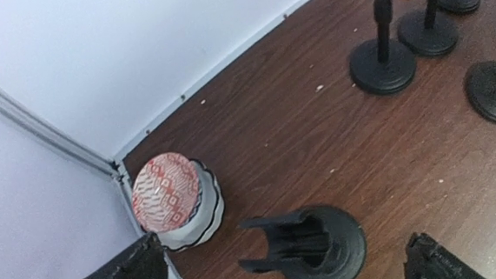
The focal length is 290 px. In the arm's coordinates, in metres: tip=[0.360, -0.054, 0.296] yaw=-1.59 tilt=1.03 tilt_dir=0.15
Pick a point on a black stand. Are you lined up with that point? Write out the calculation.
Black stand: at (382, 63)
Going straight down, the gripper lands at: (347, 266)
Gap right in the image ≈ 0.083 m
Gap up in the image ≈ 0.289 m
Image right, in the arm's axes = (cos(yaw), sin(yaw)) = (cos(-1.59), sin(-1.59)) = (-0.019, -1.000)
Image up, in the arm's axes = (-sin(yaw), cos(yaw)) = (1.000, -0.019)
Move = gap right × image right + gap up × image up = 0.083 × (-0.019, -1.000) + 0.289 × (1.000, -0.019) = (0.287, -0.088) m
Goal = tip + move = (0.360, -0.054) + (0.287, -0.088) = (0.647, -0.142) m
Length of the move = √(0.287² + (-0.088)²) = 0.300 m
Lined up (within 0.02 m)? 0.300 ≥ 0.02, so no
